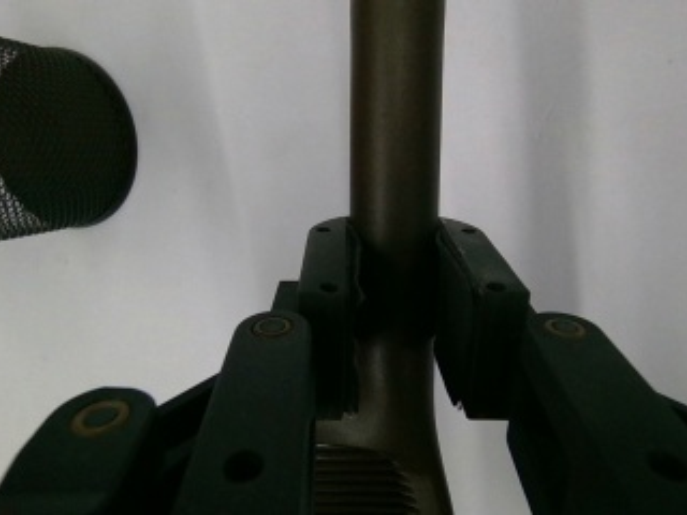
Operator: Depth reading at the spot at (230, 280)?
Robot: From where the picture was taken, the spot at (230, 280) is about 21.6 centimeters away.
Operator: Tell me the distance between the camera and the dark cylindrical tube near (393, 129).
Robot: Relative to the camera, the dark cylindrical tube near (393, 129) sits at a depth of 8.1 centimeters.
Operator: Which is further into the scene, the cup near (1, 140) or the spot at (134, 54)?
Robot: Ranking the cup near (1, 140) and the spot at (134, 54) by depth, the farther comes out as the spot at (134, 54).
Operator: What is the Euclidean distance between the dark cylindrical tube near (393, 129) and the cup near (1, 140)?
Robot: Between the dark cylindrical tube near (393, 129) and the cup near (1, 140), the distance is 15.2 centimeters.
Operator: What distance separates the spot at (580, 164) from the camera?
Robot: The scene depth at the spot at (580, 164) is 16.3 centimeters.
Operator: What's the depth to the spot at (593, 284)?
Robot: The spot at (593, 284) appears at a camera distance of 17.0 centimeters.
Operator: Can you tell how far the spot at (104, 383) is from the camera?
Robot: Along the camera's viewing axis, the spot at (104, 383) is 25.4 centimeters out.
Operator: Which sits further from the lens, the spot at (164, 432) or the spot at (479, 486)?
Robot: Of the spot at (479, 486) and the spot at (164, 432), the more remote from the camera is the spot at (479, 486).
